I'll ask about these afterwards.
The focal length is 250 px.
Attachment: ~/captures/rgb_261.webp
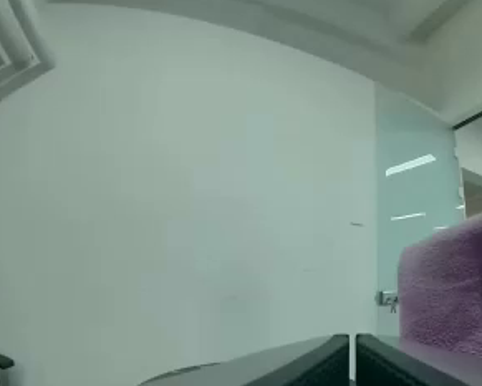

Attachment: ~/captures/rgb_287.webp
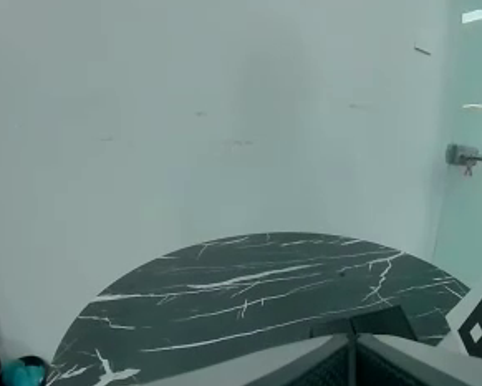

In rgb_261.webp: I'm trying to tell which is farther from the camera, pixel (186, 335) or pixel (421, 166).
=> Pixel (421, 166)
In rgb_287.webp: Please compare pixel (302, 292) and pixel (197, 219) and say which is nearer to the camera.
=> Pixel (302, 292)
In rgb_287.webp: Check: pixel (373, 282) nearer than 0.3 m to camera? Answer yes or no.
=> No
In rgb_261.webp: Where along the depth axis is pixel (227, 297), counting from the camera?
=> 1.12 m
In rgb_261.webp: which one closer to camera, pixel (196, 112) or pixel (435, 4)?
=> Pixel (196, 112)
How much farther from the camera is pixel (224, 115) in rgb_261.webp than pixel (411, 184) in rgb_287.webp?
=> 0.55 m
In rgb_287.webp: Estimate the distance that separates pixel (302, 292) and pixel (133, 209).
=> 0.56 m
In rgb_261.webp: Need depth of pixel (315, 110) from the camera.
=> 1.43 m
